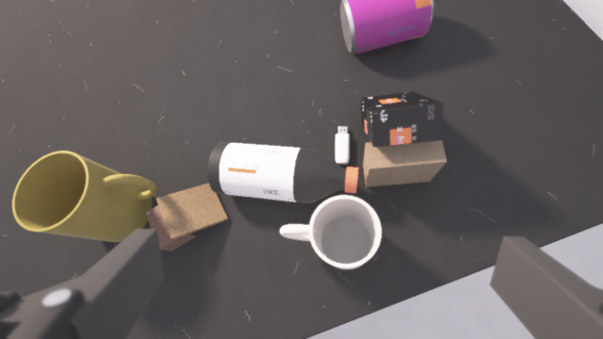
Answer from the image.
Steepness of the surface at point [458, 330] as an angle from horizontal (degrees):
0°
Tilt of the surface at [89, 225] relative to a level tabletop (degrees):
90°
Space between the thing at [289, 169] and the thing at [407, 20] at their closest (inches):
6.3 in
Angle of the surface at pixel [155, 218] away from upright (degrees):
90°
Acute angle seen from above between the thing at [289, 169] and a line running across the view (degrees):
8°
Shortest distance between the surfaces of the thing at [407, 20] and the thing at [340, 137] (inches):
4.3 in
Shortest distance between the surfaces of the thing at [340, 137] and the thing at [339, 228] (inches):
2.6 in
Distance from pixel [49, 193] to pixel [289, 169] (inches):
11.6 in
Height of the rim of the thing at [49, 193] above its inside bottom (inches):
4.2 in
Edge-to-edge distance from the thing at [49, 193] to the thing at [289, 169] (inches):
2.9 in
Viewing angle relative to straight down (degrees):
21°
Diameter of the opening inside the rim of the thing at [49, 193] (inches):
3.3 in
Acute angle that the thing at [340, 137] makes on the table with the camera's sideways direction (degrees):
87°
